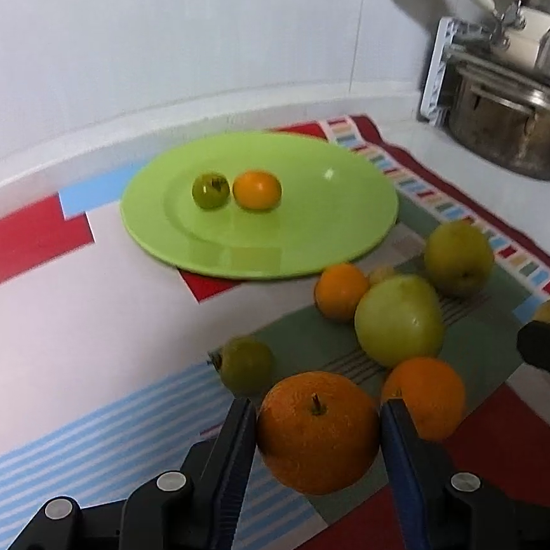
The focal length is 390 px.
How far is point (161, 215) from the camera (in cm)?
27.1
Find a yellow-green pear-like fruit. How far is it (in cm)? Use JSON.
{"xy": [458, 256], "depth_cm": 23.3}
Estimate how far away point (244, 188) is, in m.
0.281
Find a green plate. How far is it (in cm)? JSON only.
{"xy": [322, 240], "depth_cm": 27.3}
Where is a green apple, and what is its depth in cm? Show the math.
Location: (399, 317)
Edge pixels: (354, 330), (441, 308)
Apparent span = √((441 - 354)² + (330 - 308)²) = 90 px
Actual span ≈ 4.5 cm
Depth = focal length · actual span / apparent span = 390 · 4.5 / 90 = 19.5 cm
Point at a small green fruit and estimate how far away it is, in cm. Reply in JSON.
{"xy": [209, 191], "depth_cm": 27.7}
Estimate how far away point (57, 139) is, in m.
0.274
